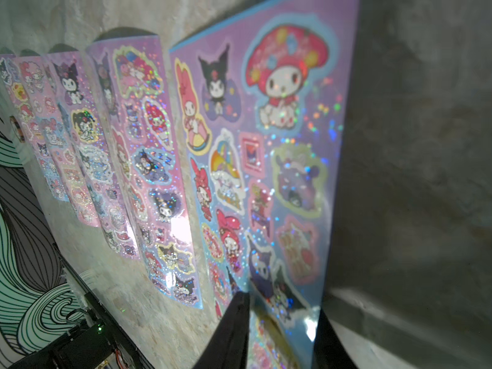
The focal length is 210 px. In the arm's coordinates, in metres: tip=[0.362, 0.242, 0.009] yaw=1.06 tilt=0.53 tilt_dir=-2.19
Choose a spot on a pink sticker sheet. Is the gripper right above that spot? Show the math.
Pink sticker sheet: at (37, 82)
Spot straight below the gripper: (271, 300)
Offset right in the picture ~ -0.233 m
Offset up in the picture ~ 0.085 m
Picture right, in the arm's axes = (cos(yaw), sin(yaw)) = (cos(1.06), sin(1.06)) = (0.489, 0.872)
Picture up, in the arm's axes = (-sin(yaw), cos(yaw)) = (-0.872, 0.489)
Move = offset right * picture right + offset up * picture up = -0.233 * (0.489, 0.872) + 0.085 * (-0.872, 0.489) = (-0.188, -0.162) m
Target = tip + move = (0.362, 0.242) + (-0.188, -0.162) = (0.174, 0.080) m
Distance to move = sqrt((-0.188)**2 + (-0.162)**2) = 0.248 m
Lined up (within 0.02 m)? 0.248 >= 0.02, so no
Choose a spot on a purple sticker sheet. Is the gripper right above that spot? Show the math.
Purple sticker sheet: at (68, 81)
Spot straight below the gripper: (271, 300)
Offset right in the picture ~ -0.166 m
Offset up in the picture ~ 0.086 m
Picture right, in the arm's axes = (cos(yaw), sin(yaw)) = (cos(1.06), sin(1.06)) = (0.489, 0.872)
Picture up, in the arm's axes = (-sin(yaw), cos(yaw)) = (-0.872, 0.489)
Move = offset right * picture right + offset up * picture up = -0.166 * (0.489, 0.872) + 0.086 * (-0.872, 0.489) = (-0.156, -0.103) m
Target = tip + move = (0.362, 0.242) + (-0.156, -0.103) = (0.206, 0.139) m
Distance to move = sqrt((-0.156)**2 + (-0.103)**2) = 0.187 m
Lined up (within 0.02 m)? 0.187 >= 0.02, so no
